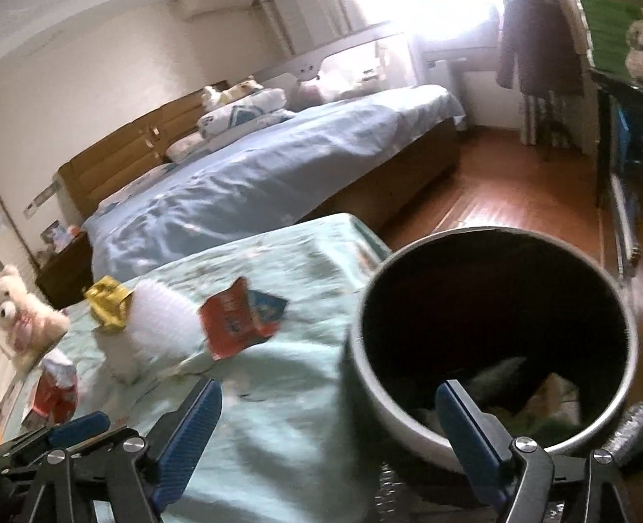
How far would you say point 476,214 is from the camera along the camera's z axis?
1.230m

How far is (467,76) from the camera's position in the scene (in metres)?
1.916

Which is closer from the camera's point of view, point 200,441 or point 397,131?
point 200,441

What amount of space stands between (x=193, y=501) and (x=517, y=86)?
2329 millimetres

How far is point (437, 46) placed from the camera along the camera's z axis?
186.7 cm

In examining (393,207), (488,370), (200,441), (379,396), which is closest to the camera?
(200,441)

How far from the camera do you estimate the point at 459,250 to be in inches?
9.95

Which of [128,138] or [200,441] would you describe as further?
[128,138]

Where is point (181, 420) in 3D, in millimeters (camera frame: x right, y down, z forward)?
(-45, 48, 79)

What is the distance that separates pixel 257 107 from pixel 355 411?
1.919 m

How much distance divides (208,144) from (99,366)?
1784 millimetres

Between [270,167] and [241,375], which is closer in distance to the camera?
[241,375]

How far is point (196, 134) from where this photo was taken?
2.436 m

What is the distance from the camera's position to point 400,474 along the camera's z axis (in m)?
0.146

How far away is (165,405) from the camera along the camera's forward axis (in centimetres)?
23.4

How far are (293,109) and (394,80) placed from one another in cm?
90.2

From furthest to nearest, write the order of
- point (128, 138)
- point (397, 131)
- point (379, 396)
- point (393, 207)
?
point (128, 138), point (393, 207), point (397, 131), point (379, 396)

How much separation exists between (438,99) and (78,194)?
2603 millimetres

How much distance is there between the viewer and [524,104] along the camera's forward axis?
5.242 feet

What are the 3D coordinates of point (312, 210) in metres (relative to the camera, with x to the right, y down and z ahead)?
(-0.026, -0.151, 0.899)

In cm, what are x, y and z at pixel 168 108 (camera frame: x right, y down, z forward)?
(-137.7, -142.9, 229.9)

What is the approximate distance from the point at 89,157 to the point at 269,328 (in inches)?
103.97

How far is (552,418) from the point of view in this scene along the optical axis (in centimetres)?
15.0
